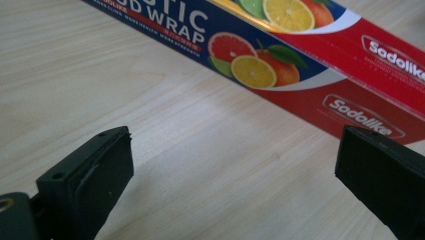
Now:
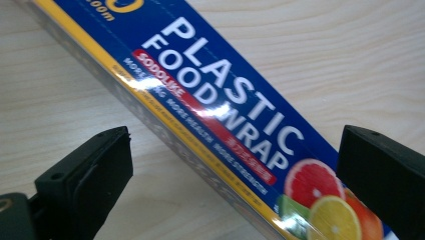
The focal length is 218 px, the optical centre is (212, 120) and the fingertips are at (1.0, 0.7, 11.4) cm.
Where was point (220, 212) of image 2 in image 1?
[202, 76]
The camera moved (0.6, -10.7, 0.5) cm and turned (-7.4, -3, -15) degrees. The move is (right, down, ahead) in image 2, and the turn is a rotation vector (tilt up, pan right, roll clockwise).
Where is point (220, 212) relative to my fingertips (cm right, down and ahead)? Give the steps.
Same point in image 1: (202, 76)
Lens distortion: small
Without the rotation = (202, 76) rotated by (7.4, 3, 15) degrees = (229, 46)
Disparity in y = 46 − 212 = -166 px
Pixels from centre = 46 − 120 = -74 px
Depth = (focal length × move down − pixels from centre × move ahead) ÷ disparity = (218 × (-10.7) − (-74) × 0.5) ÷ (-166) = (-2332.6 − (-37)) ÷ (-166) = -2295.6 ÷ (-166) = 13.8 cm
Right of the camera = (x − centre x) × depth ÷ focal length = (220 − 212) × 13.8 ÷ 218 = 0.5 cm
Down from the camera = (y − centre y) × depth ÷ focal length = (212 − 120) × 13.8 ÷ 218 = 5.8 cm
From the fingertips = (right, down, depth) − fingertips = (0.5, 5.8, 13.8) − (1.0, 0.7, 11.4) = (-0.5, 5.1, 2.4) cm
Between the fingers? no
